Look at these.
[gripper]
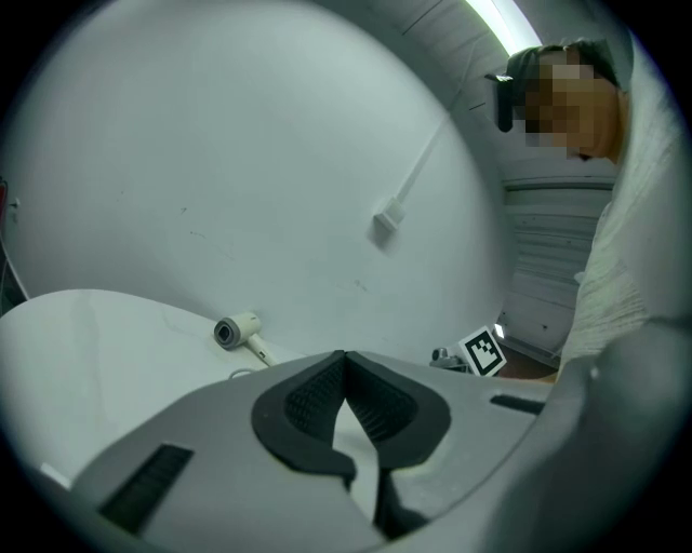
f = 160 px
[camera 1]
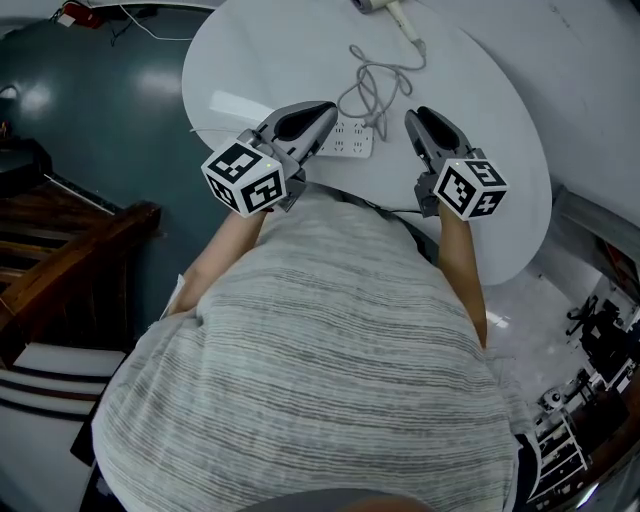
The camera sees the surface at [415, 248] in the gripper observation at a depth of 25.8 inches.
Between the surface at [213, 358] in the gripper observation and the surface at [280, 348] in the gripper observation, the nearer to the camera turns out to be the surface at [213, 358] in the gripper observation.
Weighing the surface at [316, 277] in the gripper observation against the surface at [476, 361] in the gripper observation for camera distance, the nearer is the surface at [476, 361] in the gripper observation.
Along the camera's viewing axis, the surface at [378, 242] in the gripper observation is 22.4 inches out.
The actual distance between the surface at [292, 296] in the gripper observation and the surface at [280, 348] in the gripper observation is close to 6.9 inches.
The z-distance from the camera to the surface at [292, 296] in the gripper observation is 18.6 inches.
